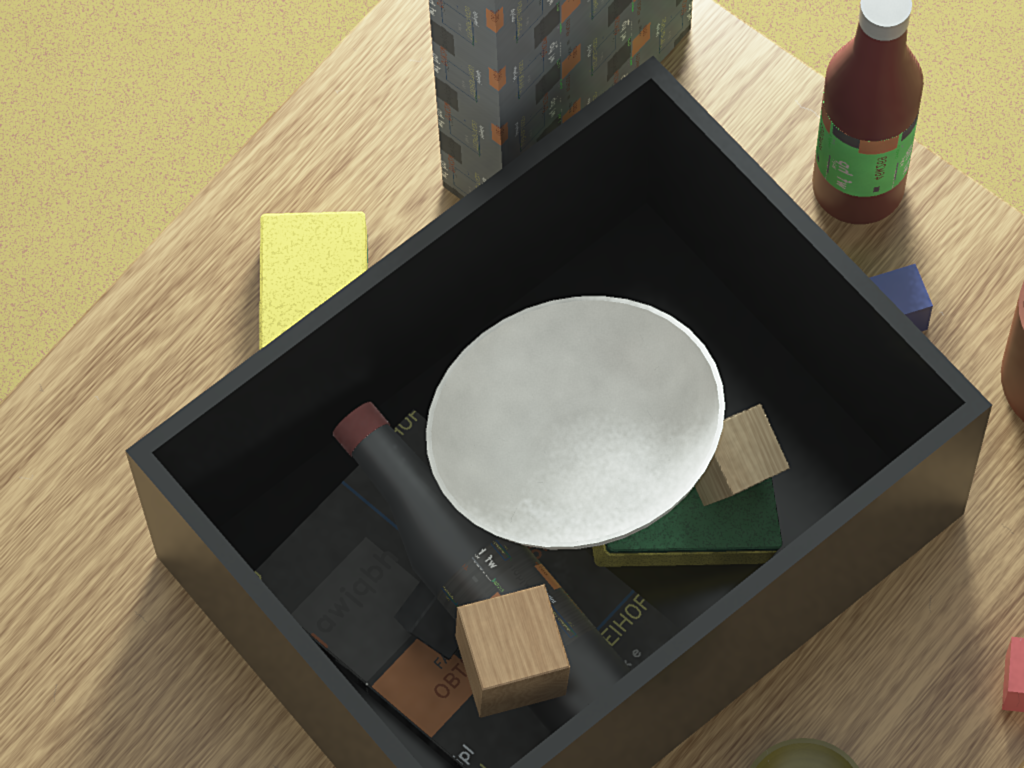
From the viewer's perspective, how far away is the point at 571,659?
6.863 ft

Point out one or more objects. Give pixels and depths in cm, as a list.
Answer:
- bottle (868, 117): 219.7 cm
- bowl (575, 422): 216.6 cm

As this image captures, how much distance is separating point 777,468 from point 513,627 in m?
0.226

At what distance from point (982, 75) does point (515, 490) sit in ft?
4.196

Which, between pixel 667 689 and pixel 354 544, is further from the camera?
pixel 354 544

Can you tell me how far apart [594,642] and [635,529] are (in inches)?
3.17

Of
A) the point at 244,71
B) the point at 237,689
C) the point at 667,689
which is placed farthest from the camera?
the point at 244,71

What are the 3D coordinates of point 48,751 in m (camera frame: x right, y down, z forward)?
(-0.280, 0.222, 2.193)

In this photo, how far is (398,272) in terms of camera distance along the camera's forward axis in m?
2.137

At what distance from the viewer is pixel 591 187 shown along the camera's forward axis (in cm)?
224.6

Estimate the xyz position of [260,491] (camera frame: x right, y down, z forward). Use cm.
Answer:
(-15.6, 6.7, 224.8)

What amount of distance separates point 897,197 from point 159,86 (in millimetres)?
1157

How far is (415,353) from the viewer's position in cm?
225.3

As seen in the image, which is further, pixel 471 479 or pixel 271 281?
pixel 271 281

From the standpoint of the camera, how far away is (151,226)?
10.675 ft

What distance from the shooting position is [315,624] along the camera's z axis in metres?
2.201

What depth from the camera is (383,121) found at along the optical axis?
236.2 cm

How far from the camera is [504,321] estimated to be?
2166 millimetres
